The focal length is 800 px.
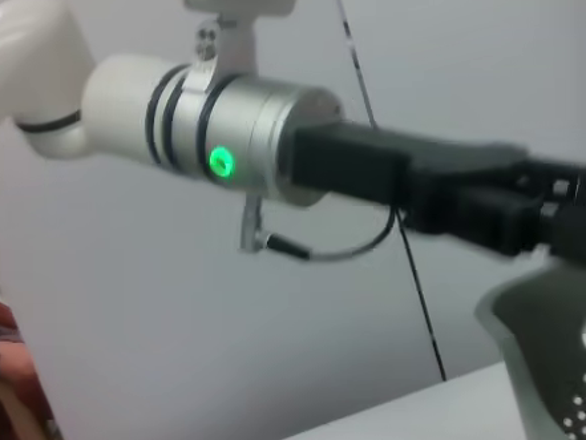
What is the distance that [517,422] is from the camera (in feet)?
2.204

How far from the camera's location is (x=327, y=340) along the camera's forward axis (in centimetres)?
81.0

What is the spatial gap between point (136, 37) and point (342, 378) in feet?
1.264

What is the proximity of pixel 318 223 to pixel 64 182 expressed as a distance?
23.8 cm

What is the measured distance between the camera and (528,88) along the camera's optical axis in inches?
29.82

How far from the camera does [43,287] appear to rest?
78.3 centimetres

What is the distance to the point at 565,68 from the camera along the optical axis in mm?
753

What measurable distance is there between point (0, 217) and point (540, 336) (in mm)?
517

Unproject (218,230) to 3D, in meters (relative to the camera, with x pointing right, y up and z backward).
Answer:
(-0.071, -0.010, -0.777)

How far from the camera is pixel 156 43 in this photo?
0.734 m

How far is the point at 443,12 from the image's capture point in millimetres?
738

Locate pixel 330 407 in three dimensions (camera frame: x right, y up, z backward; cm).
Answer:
(3.8, -19.3, -82.5)

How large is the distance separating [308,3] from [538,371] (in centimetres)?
41.1

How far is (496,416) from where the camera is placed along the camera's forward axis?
0.690 meters

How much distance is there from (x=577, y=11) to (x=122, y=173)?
1.466 feet

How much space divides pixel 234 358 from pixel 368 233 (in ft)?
0.603

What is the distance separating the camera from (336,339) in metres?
0.810

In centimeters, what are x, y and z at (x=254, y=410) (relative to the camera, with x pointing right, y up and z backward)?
(-3.9, -19.4, -82.1)
